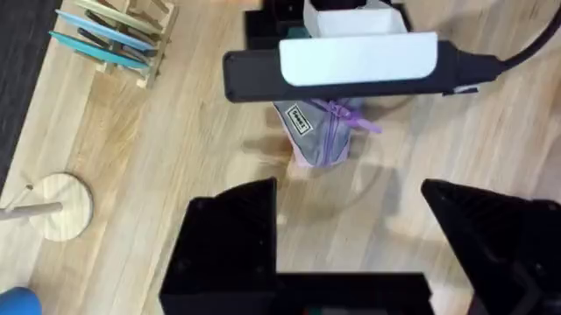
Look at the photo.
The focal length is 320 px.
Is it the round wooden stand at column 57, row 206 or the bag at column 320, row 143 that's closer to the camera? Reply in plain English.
The bag sits closer.
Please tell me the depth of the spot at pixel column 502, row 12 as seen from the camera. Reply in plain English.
It's roughly 42.8 cm from the lens.
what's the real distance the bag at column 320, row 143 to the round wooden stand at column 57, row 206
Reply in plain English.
Looks like 39.2 cm.
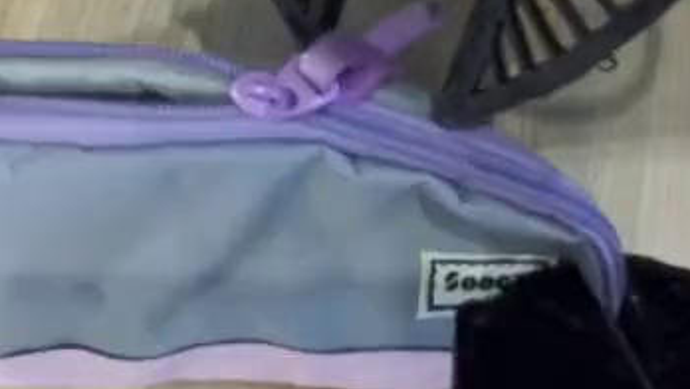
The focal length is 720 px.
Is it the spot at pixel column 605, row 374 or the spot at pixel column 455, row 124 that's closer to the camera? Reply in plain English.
The spot at pixel column 605, row 374 sits closer.
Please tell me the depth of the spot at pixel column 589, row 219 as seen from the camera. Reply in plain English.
It's roughly 16.8 cm from the lens.
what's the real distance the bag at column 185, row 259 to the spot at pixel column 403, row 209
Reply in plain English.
Looks like 5.4 cm.
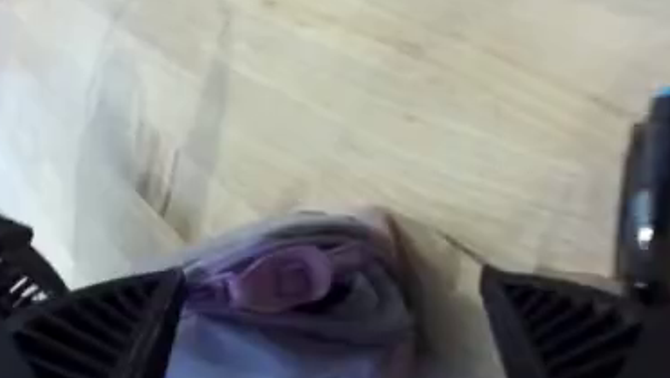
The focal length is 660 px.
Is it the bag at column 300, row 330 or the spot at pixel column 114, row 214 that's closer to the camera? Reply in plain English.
The bag at column 300, row 330 sits closer.
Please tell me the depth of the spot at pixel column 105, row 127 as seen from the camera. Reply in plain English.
It's roughly 48.8 cm from the lens.
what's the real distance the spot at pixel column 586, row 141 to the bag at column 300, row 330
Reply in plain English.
Looks like 11.1 cm.
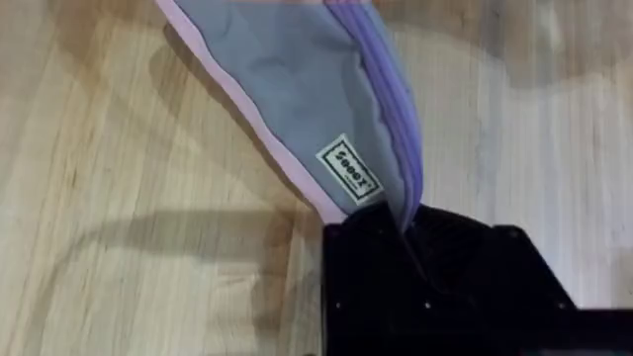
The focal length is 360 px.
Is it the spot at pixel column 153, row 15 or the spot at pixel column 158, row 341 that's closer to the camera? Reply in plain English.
The spot at pixel column 158, row 341 sits closer.
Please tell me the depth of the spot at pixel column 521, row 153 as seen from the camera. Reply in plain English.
It's roughly 29.7 cm from the lens.
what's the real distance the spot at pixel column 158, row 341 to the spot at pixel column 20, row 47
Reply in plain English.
Looks like 21.7 cm.
